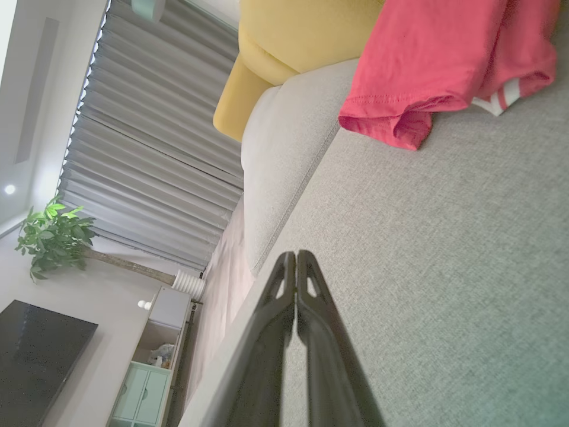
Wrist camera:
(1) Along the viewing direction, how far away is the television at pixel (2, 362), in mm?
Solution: I'd say 1987 mm.
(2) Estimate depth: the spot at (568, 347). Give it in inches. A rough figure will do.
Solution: Estimated at 4 in.
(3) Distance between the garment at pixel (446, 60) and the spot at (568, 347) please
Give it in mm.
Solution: Somewhere around 160 mm.
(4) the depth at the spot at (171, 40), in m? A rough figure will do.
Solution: Approximately 3.21 m.
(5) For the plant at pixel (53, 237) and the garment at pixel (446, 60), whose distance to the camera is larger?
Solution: The more distant is the plant.
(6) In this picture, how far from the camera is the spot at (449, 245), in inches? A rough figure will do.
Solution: Approximately 6 in.
